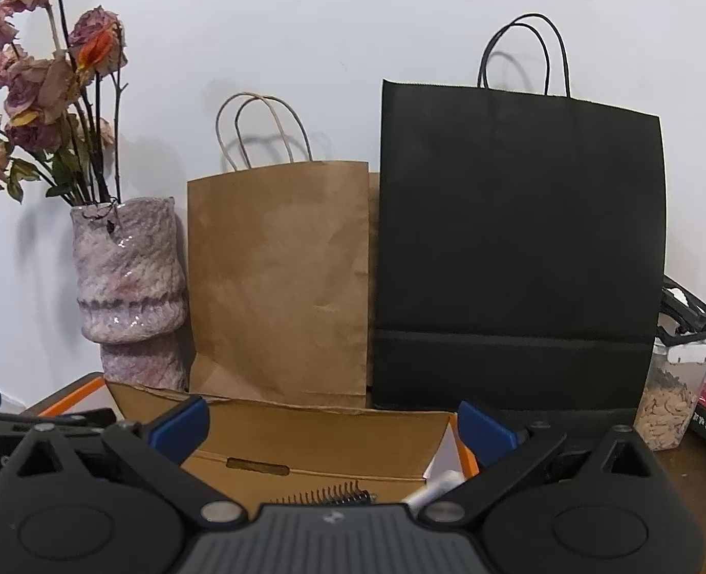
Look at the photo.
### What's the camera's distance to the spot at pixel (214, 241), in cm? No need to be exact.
~38 centimetres.

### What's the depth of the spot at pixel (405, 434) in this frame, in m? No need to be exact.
~0.28 metres.

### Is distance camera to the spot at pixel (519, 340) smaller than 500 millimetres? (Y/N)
Y.

